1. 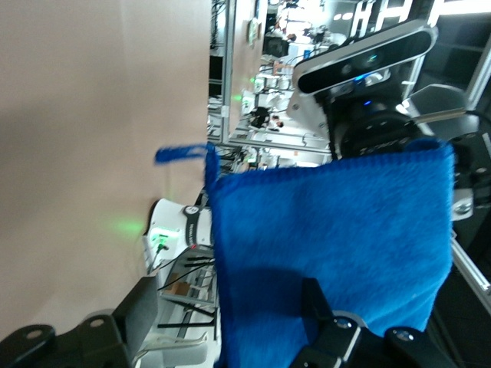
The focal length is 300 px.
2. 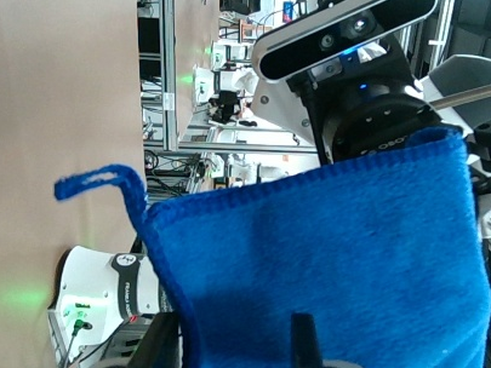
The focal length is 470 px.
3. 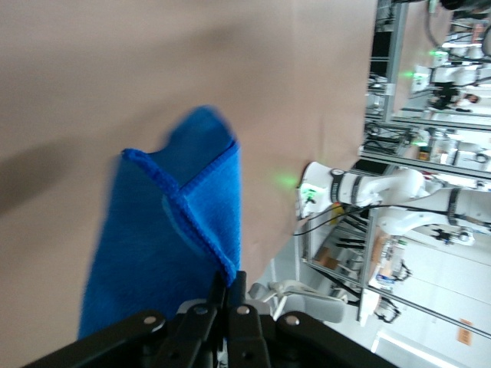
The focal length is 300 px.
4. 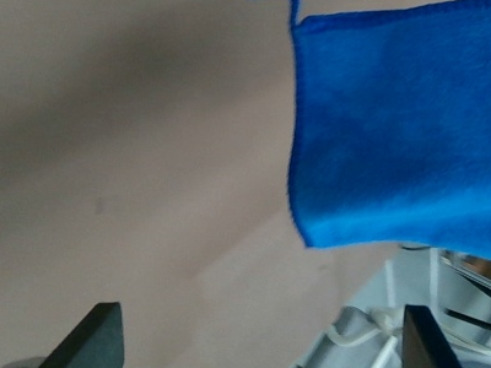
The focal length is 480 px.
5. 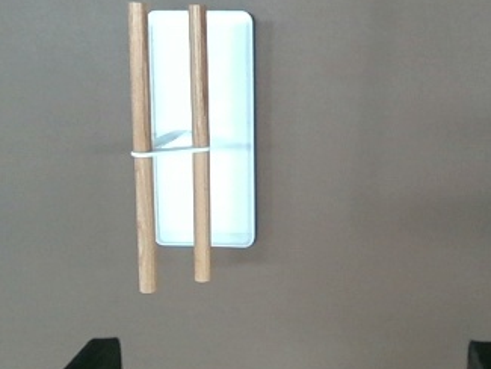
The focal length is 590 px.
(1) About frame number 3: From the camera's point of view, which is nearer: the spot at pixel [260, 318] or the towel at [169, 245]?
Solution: the spot at pixel [260, 318]
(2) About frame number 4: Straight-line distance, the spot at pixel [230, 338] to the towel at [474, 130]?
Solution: about 58.5 centimeters
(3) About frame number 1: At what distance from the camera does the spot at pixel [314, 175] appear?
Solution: about 14.4 centimeters
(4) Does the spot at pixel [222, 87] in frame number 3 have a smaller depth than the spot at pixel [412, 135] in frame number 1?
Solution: nope
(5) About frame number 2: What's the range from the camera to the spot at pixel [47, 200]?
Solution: about 84.1 centimeters
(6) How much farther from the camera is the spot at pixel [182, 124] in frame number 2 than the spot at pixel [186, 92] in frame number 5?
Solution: 181.2 centimeters
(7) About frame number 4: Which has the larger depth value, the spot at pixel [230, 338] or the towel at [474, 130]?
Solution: the spot at pixel [230, 338]
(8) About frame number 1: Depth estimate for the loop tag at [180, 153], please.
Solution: about 15.3 centimeters
